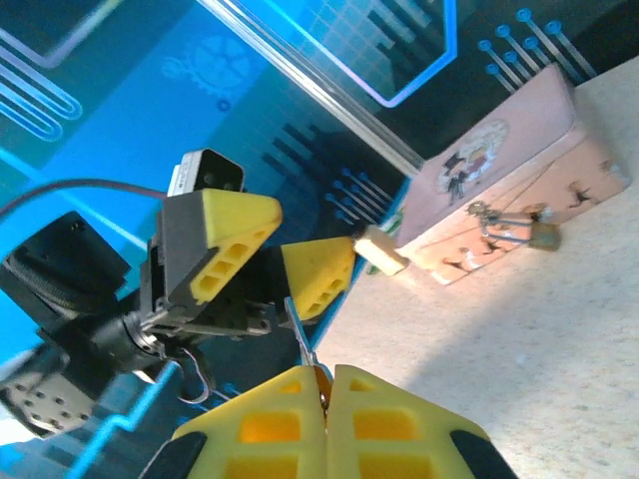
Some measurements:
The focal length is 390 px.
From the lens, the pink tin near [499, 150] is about 43.9cm away.
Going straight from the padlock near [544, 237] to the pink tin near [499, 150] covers 11.1cm.
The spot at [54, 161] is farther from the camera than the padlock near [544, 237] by 31.0cm.
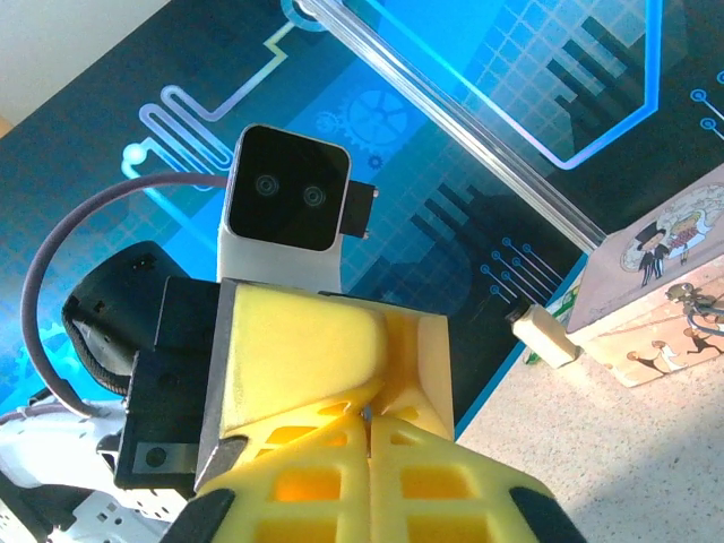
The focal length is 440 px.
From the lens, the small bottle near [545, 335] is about 59.6cm away.
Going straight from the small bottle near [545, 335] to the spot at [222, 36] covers 81.6cm.
